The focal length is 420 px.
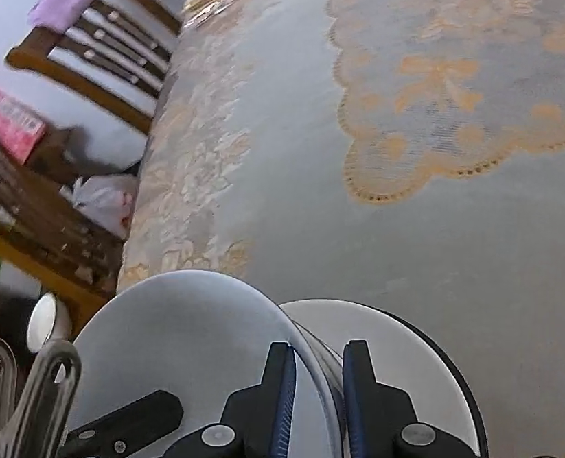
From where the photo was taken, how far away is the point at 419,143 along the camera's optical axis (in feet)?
0.926

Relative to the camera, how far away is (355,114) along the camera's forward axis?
12.96 inches

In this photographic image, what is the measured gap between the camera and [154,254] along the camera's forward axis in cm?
39.5

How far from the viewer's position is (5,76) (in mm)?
1329

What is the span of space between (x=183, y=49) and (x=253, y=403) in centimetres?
60.8

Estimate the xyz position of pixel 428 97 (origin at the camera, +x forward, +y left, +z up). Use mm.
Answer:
(296, -108, 101)

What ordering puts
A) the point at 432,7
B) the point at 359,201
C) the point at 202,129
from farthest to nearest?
the point at 202,129 → the point at 432,7 → the point at 359,201

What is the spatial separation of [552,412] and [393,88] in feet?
0.858

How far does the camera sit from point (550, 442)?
15.8 centimetres

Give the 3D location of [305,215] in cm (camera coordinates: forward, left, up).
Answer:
(31.0, -1.7, 1.0)

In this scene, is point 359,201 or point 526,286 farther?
point 359,201

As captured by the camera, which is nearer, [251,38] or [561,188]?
[561,188]

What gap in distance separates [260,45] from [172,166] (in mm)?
175

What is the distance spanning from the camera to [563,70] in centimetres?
24.0

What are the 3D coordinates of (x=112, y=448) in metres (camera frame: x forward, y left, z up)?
(0.136, 0.067, -0.082)

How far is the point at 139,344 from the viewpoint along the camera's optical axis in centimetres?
16.4

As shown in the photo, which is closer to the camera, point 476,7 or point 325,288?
point 325,288

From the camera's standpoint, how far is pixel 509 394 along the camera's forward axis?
0.182 metres

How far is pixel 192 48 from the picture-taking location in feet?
1.879

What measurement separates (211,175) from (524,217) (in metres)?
0.279

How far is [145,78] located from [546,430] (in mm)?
1090

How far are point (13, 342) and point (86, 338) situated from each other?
3.724 ft

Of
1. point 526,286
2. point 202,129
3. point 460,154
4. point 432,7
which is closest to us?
point 526,286
